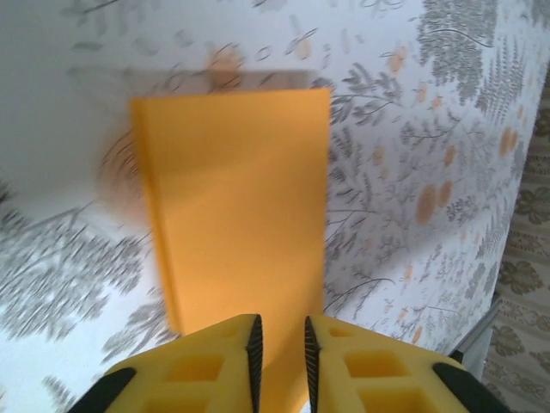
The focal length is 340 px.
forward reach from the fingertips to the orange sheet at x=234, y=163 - 6.7 cm
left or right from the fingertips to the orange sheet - Left
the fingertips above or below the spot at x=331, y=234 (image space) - Below
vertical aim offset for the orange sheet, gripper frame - Up 2.6 cm
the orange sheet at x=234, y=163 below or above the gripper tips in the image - Above
